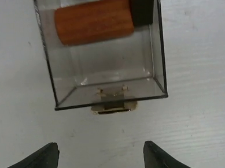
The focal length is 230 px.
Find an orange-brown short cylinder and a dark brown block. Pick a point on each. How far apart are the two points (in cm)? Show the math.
Orange-brown short cylinder: pixel (93, 28), depth: about 17.9 cm
Dark brown block: pixel (141, 0), depth: about 16.0 cm
Gap across the image: about 3.7 cm
Depth gap = 17.9 - 16.0 = 1.9 cm
Distance = sqrt(gap across the image^2 + depth gap^2) = sqrt(3.7^2 + 1.9^2) = 4.2 cm
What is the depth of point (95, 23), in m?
0.178
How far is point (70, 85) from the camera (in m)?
0.222
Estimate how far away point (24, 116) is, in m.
0.237
